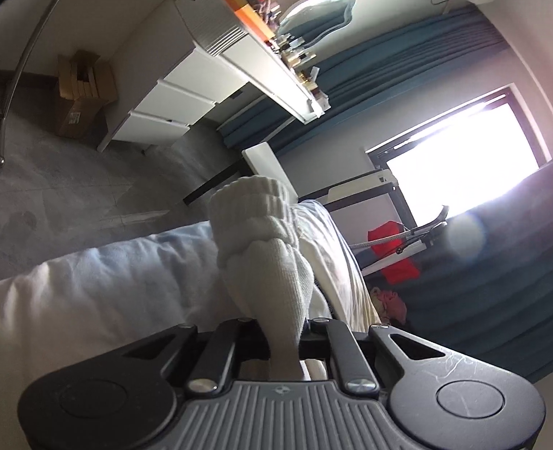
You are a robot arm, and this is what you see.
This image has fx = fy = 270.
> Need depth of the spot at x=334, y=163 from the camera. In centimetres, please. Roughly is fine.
In this image, the depth of the spot at x=334, y=163 is roughly 195 cm.
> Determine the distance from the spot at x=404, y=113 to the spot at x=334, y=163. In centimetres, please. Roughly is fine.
The actual distance between the spot at x=404, y=113 and the spot at x=334, y=163 is close to 66 cm.
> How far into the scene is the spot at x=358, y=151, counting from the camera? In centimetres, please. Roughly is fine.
The spot at x=358, y=151 lies at roughly 189 cm from the camera.
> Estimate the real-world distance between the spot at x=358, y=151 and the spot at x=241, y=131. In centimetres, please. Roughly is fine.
The actual distance between the spot at x=358, y=151 and the spot at x=241, y=131 is close to 88 cm.
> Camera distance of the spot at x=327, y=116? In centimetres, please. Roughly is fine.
In camera coordinates, the spot at x=327, y=116 has a depth of 182 cm.
